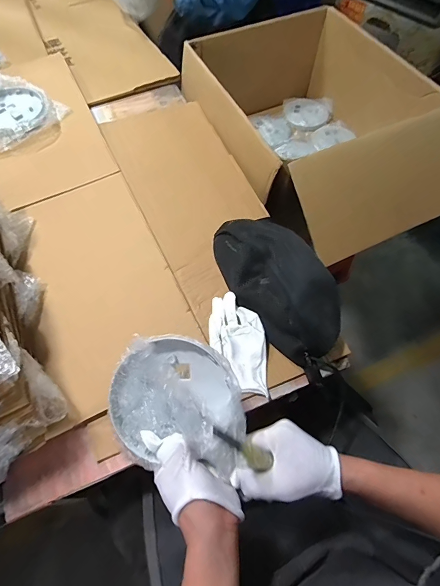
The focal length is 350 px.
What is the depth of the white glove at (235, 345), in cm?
53.8
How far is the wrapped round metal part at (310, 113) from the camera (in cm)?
108.1
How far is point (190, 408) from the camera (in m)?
0.37
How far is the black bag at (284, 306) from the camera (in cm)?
55.9
